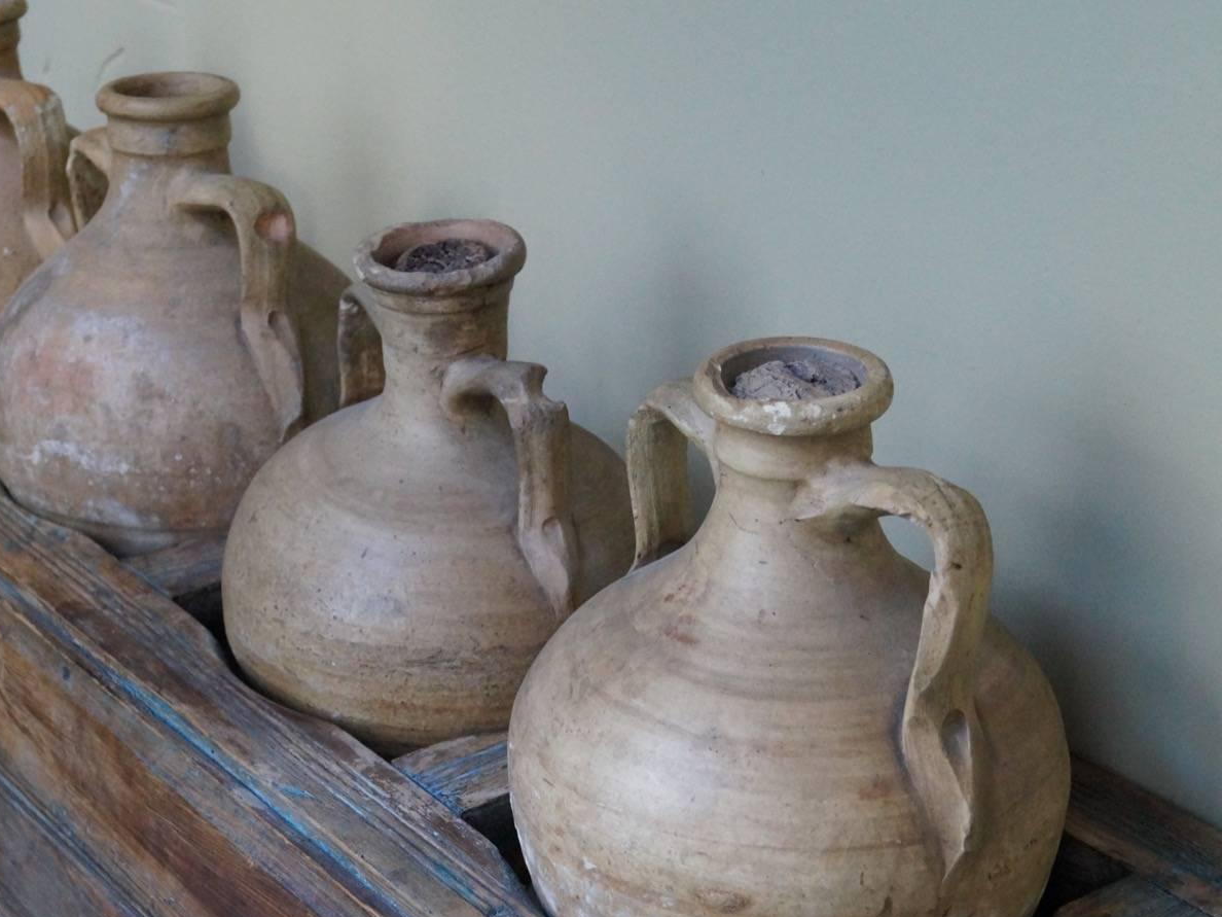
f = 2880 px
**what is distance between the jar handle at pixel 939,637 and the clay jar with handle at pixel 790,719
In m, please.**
0.09

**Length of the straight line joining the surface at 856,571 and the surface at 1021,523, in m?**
0.23

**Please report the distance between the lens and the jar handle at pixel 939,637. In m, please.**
1.48

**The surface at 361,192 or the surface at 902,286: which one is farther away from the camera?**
surface at 361,192

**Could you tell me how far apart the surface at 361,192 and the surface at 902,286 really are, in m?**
0.58

